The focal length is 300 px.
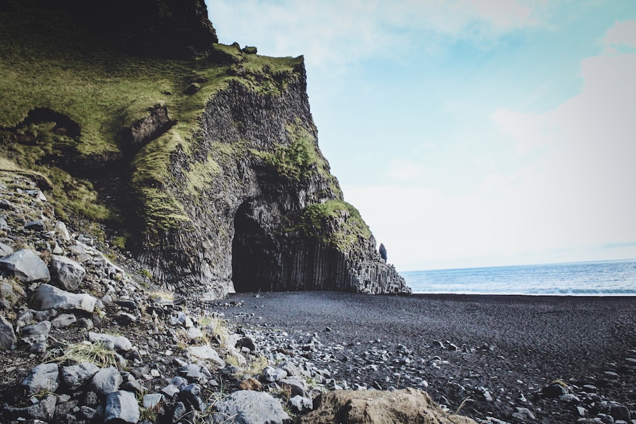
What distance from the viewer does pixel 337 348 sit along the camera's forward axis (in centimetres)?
840

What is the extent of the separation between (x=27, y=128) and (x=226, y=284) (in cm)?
1384

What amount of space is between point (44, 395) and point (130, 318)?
2.13 m

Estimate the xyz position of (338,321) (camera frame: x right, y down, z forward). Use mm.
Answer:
(846, 4503, 12344)

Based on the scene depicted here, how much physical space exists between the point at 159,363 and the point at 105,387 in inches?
40.2

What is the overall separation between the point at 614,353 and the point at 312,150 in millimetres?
28275

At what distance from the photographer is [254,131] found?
2814 centimetres

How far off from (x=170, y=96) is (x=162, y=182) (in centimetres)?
1137

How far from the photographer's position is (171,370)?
162 inches

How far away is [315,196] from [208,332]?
24.7m

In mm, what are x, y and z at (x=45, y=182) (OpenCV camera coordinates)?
(-12735, -1397, 14094)

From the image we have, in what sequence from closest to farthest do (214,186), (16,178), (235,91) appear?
(16,178) < (214,186) < (235,91)

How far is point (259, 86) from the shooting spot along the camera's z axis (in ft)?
97.2

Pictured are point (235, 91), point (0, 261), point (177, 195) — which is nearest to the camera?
point (0, 261)

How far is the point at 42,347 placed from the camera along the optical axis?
3.52 meters

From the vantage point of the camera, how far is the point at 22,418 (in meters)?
2.65

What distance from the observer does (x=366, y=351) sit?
26.7 ft

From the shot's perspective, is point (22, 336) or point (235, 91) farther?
point (235, 91)

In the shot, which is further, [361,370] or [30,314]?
[361,370]

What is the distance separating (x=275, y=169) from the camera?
2817cm

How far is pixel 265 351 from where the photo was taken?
23.9ft

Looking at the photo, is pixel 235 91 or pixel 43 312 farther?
pixel 235 91

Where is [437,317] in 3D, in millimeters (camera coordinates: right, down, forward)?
(5452, 4827, 13789)
